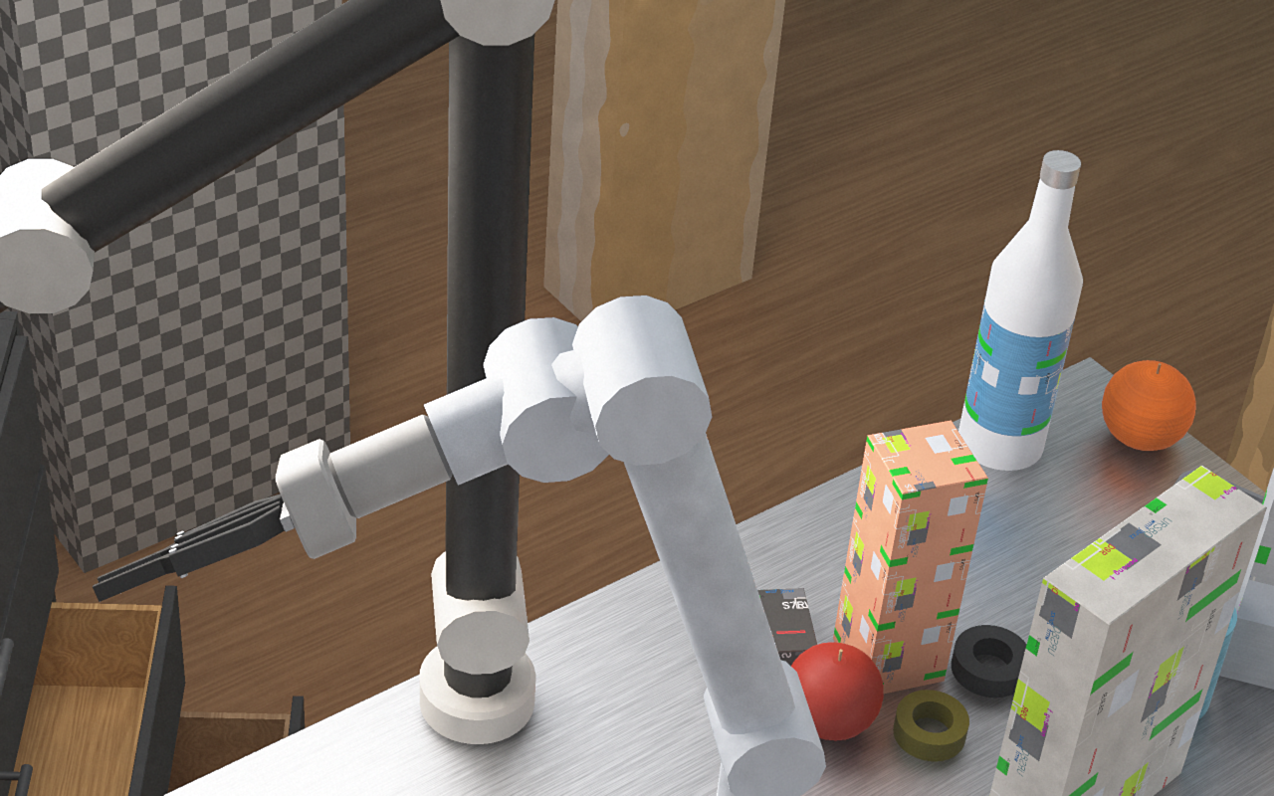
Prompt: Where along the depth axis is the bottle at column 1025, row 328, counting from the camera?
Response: 6.5 feet

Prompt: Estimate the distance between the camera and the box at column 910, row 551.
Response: 5.8 feet

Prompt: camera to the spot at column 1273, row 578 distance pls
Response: 6.0 feet

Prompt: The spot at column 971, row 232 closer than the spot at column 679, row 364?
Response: No

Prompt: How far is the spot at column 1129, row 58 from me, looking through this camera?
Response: 14.2 feet

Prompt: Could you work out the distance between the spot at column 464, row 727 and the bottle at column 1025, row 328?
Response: 1.9 feet

